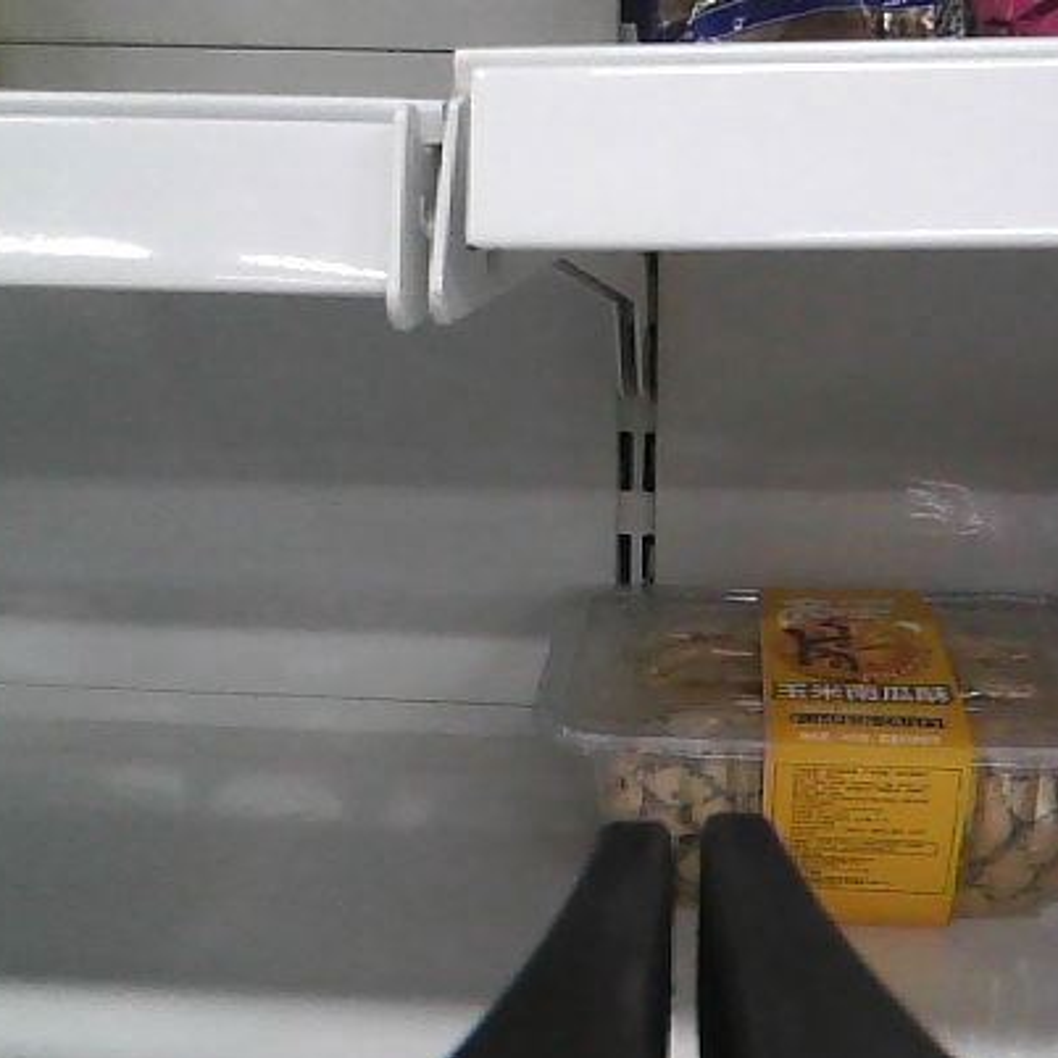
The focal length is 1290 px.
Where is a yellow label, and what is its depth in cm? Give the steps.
Position in the image: (864, 738)
Opposite edges: (767, 757), (975, 757)
Apparent size = 975 - 767 = 208 px
Physical size ≈ 7.2 cm
Depth = focal length * physical size / apparent size = 1290 * 7.2 / 208 = 44.7 cm
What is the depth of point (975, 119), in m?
0.189
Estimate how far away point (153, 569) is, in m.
0.623
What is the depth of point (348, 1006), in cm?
45.9
